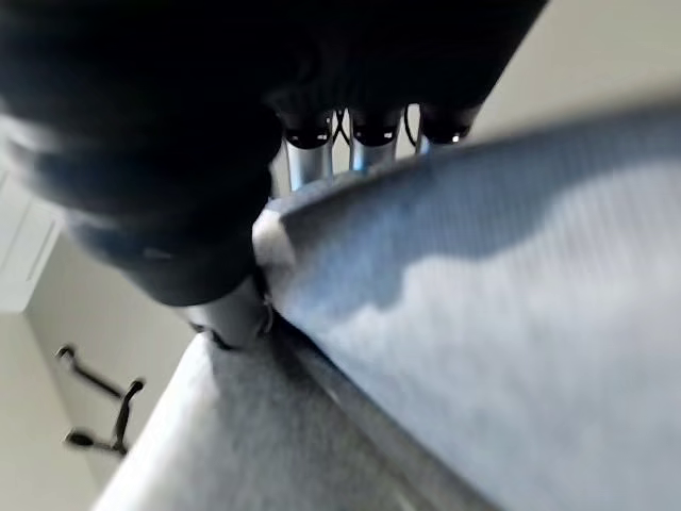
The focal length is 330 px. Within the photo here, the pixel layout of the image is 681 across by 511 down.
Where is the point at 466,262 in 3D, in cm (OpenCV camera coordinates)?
(2.8, -0.2, 6.7)

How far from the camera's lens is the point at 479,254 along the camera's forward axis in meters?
0.066

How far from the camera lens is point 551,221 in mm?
60

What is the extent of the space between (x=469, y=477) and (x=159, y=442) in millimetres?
67

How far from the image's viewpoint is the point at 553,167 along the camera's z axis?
6.1 centimetres

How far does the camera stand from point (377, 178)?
81mm

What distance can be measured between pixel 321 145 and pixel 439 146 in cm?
4.5

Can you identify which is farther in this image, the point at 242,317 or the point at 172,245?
the point at 242,317

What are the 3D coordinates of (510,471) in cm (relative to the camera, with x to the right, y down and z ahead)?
(3.4, 3.7, 6.3)

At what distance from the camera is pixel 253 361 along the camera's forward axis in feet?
0.292

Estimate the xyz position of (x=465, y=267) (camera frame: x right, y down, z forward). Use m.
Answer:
(0.028, -0.001, 0.067)

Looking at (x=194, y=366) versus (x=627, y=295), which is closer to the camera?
(x=627, y=295)

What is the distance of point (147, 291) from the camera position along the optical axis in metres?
0.076

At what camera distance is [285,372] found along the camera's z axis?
88 millimetres

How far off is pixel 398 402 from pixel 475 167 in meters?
0.053

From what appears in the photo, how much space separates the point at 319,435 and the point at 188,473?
29 mm

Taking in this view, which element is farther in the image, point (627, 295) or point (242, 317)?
point (242, 317)

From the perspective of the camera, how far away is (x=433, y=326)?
2.69 inches

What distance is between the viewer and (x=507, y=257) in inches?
2.49

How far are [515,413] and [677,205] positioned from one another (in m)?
0.042

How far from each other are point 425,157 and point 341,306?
0.040 metres
